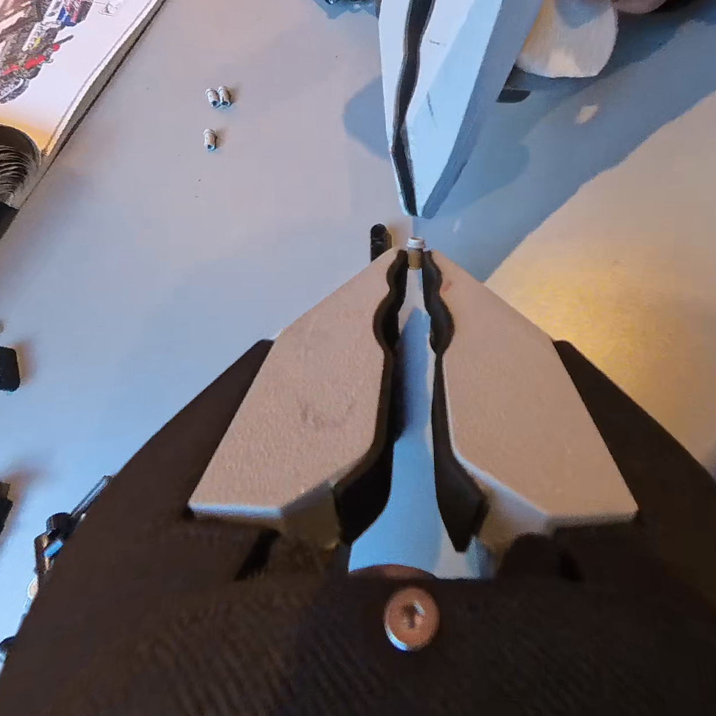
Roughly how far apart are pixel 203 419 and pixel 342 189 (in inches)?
5.95

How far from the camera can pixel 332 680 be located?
0.051 meters

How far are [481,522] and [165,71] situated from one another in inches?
11.91

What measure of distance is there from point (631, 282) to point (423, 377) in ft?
0.276

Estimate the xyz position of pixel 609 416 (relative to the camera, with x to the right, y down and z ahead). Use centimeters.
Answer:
(4.3, 1.0, 7.6)

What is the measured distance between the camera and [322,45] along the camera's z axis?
0.752ft

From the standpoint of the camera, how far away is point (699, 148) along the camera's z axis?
0.499 ft

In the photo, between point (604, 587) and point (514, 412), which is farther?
point (514, 412)

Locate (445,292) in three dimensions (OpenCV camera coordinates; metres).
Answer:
(0.021, -0.016, 0.107)

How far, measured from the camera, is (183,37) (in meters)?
0.267

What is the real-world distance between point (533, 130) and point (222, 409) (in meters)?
0.171

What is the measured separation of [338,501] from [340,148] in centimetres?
18.5

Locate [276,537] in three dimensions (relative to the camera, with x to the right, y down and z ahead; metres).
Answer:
(-0.010, 0.023, 0.068)

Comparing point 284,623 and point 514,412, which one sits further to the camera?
point 514,412

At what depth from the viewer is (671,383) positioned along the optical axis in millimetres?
144

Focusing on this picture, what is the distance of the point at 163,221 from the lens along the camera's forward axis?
238mm

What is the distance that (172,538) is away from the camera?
0.069 metres

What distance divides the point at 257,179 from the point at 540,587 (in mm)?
217

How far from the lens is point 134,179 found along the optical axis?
0.252 m

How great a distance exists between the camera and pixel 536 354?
3.47 inches
